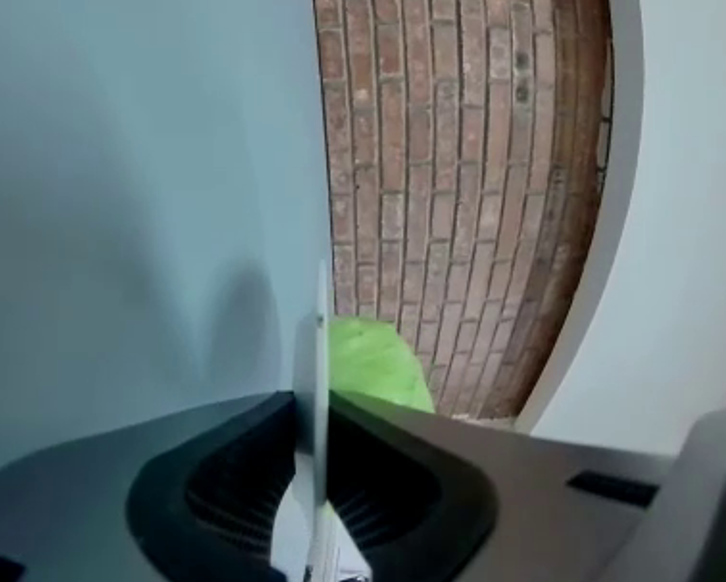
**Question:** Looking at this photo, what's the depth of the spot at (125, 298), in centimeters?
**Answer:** 7.2 cm

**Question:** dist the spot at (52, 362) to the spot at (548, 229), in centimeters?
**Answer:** 84.2 cm

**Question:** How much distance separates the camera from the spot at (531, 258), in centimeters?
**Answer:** 71.2 cm

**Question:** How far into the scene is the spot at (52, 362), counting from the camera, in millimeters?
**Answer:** 46 mm

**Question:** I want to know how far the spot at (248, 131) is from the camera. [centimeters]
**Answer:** 16.4 cm

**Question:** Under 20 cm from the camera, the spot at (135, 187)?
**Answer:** yes

